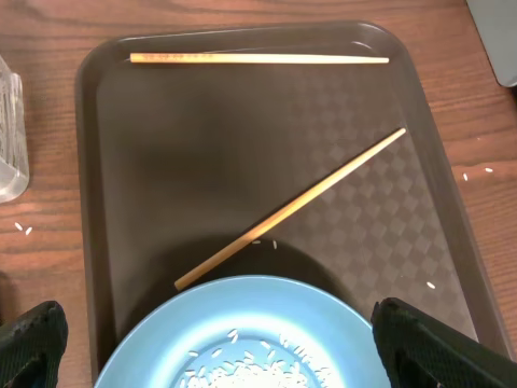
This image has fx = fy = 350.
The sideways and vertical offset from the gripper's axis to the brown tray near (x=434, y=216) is 18 centimetres right and 7 centimetres down.
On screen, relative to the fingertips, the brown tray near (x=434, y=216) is higher.
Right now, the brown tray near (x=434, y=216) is 27 centimetres from the gripper tips.
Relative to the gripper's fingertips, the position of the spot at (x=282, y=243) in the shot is higher.
